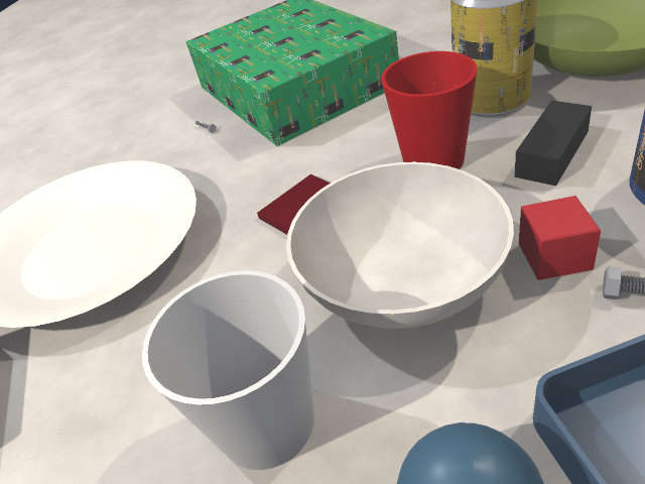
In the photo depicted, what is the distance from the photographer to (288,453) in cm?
31.7

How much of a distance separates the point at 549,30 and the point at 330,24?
0.243 m

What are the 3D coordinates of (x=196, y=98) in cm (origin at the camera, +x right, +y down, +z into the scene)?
(-15.4, -17.5, 69.3)

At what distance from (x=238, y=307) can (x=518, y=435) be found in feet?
0.559

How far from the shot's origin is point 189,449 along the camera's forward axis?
1.115ft

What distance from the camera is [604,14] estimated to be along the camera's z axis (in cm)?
62.5

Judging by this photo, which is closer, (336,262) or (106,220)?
(336,262)

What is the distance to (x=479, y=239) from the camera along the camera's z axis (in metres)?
0.400

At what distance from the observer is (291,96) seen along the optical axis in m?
0.555

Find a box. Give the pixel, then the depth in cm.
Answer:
[293,66], 56.6 cm

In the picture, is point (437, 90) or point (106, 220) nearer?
point (437, 90)

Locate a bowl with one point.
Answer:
(400, 243)

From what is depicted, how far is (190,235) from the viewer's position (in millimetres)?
494

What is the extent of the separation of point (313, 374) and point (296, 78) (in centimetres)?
30.6

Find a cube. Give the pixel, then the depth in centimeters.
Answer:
(558, 237), 36.2 centimeters

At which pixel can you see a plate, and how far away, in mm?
(89, 239), 510 mm

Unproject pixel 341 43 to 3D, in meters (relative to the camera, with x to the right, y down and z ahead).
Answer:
(0.019, -0.204, 0.585)

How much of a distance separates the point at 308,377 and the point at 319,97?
34.7 cm

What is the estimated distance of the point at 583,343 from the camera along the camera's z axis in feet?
1.130

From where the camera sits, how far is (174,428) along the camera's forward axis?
353 millimetres

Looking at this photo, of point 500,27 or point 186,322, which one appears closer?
point 186,322
